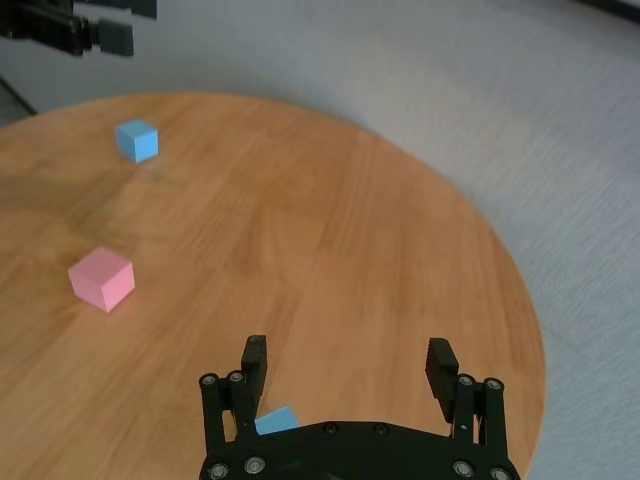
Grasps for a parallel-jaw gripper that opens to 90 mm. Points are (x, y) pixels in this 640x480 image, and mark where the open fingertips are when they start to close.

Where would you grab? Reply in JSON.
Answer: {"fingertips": [[115, 156], [159, 140]]}

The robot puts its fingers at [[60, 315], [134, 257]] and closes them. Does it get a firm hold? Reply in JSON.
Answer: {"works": true}

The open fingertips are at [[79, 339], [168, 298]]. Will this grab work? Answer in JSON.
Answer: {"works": false, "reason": "misses"}

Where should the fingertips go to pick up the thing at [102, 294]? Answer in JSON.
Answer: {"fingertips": [[54, 281], [154, 288]]}

